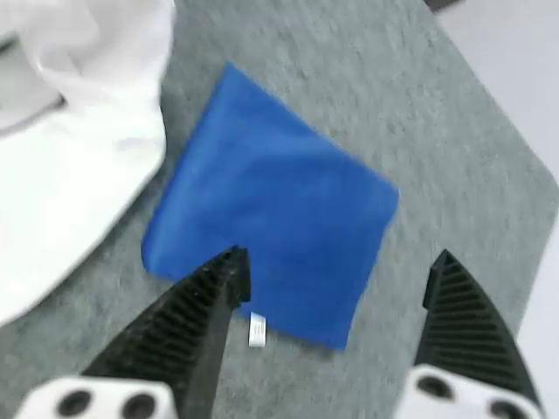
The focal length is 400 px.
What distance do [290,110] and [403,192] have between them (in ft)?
0.486

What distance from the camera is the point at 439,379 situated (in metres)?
0.077

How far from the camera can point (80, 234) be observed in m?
0.242

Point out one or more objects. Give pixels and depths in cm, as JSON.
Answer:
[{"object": "blue shirt", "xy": [271, 201], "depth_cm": 29.0}]

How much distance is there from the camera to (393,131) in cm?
38.3

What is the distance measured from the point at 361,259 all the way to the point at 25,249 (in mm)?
239

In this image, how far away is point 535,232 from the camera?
504 mm

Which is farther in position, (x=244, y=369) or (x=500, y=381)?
(x=244, y=369)

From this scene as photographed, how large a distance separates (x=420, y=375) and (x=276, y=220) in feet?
0.711

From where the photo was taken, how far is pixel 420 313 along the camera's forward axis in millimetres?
403

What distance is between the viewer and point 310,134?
313mm

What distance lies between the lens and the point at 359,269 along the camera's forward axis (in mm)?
330

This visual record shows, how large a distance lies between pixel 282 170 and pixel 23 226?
17.0 centimetres

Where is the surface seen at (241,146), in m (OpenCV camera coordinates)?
(-0.024, -0.042, 0.281)

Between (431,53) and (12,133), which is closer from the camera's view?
(12,133)

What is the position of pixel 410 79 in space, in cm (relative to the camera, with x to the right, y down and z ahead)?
(13.4, -12.4, 39.4)

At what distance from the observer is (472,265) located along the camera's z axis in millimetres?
441

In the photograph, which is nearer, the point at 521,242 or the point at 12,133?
the point at 12,133
